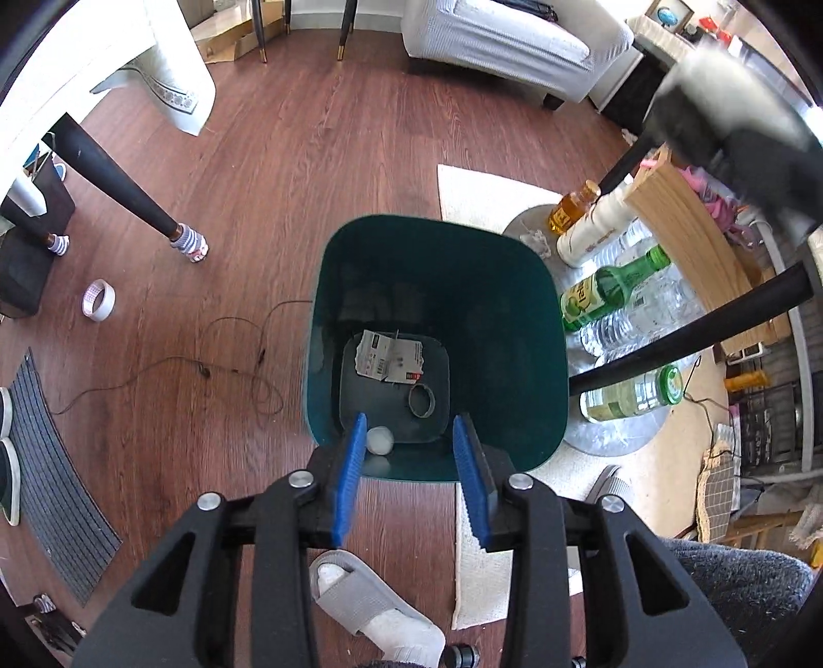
Question: Is the gripper opening of 12 centimetres wide enough to fit around the torn printed paper located at (391, 356)?
A) Yes
B) No
Answer: A) Yes

Question: right or left: where does the dark green bin located at (515, 328) have to go to get to the torn printed paper located at (391, 356)?
A) right
B) left
Answer: B) left

Question: relative to the camera, is the dark green bin located at (515, 328) farther or closer than the torn printed paper located at (391, 356)?
A) closer
B) farther
Answer: A) closer

